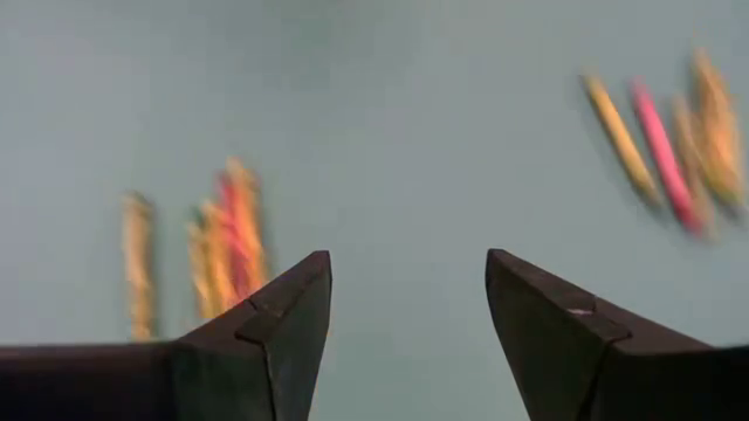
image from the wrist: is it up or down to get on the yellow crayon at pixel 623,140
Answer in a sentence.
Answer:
In the wrist camera image, pointing straight at the yellow crayon at pixel 623,140 requires the gripper to move up.
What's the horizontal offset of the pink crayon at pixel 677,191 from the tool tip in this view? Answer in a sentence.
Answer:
To line the gripper up with the pink crayon at pixel 677,191, it needs to move 163 millimeters right.
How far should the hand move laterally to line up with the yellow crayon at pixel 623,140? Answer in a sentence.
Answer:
The horizontal offset in the image from the tool tip to the yellow crayon at pixel 623,140 is 138 millimeters right.
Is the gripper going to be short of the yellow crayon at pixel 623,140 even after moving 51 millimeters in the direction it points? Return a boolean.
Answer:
true
